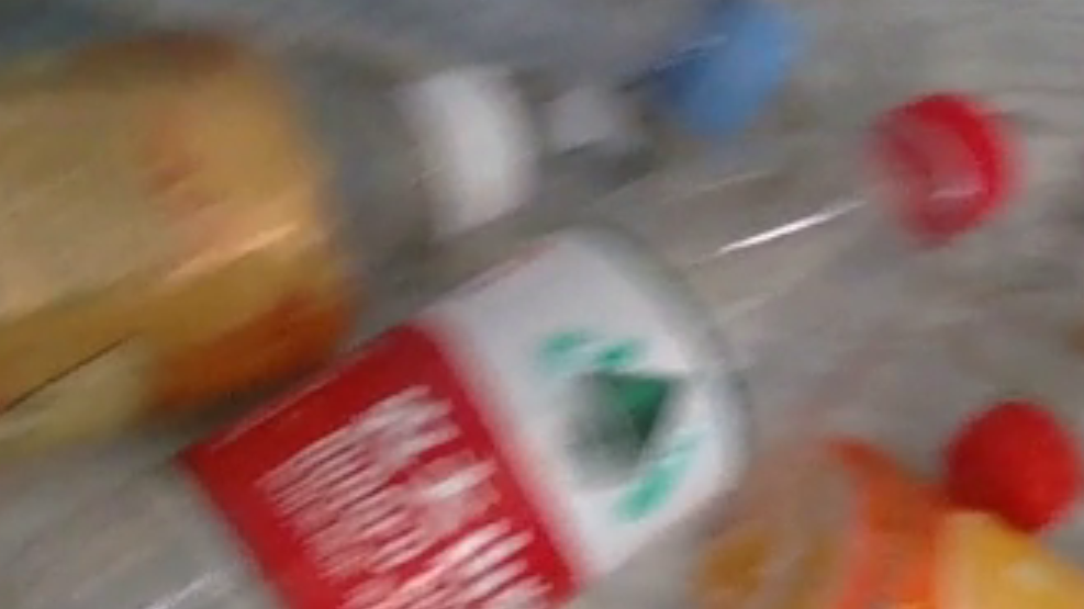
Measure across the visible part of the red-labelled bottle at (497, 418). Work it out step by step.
True size ≈ 5.8 cm
Edges: (444, 298), (575, 593)
Apparent size = √((575 − 444)² + (593 − 298)²) = 323 px
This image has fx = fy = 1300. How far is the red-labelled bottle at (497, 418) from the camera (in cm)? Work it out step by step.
Depth = focal length × true size ÷ apparent size = 1300 × 5.8 ÷ 323 = 23.3 cm
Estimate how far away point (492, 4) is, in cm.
25.7
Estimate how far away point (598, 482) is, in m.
0.23
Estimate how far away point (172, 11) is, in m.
0.27
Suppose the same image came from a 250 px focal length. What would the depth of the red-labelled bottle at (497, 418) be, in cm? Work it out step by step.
Depth = focal length × true size ÷ apparent size = 250 × 5.8 ÷ 323 = 4.5 cm
